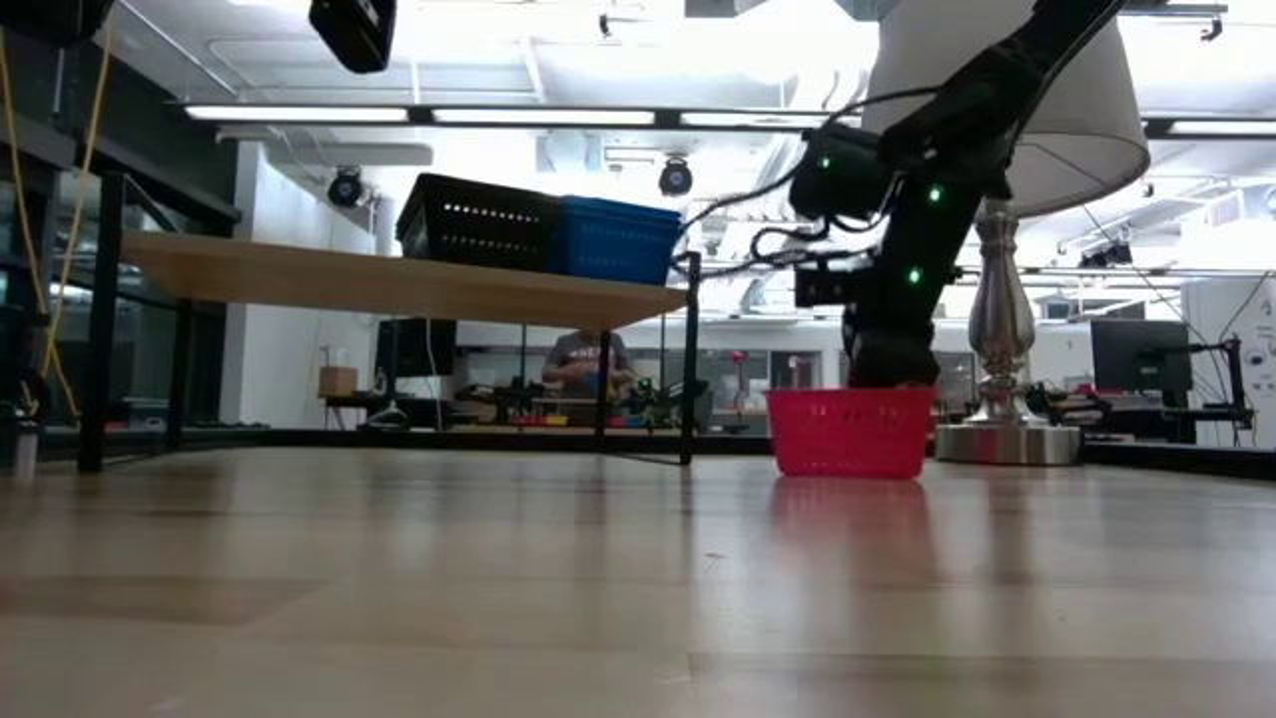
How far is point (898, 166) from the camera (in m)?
0.481
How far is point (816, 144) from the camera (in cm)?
50.2
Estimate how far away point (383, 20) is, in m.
0.377
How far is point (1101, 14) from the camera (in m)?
0.447
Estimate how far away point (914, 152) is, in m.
0.485
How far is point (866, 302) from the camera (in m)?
0.498
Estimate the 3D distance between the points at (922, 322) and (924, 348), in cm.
5.4
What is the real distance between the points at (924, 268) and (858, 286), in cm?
4.8
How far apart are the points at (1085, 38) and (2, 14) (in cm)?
66.0
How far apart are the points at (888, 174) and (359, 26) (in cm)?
36.4
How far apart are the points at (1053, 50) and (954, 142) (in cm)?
8.7
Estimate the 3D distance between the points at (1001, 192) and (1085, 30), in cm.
12.5
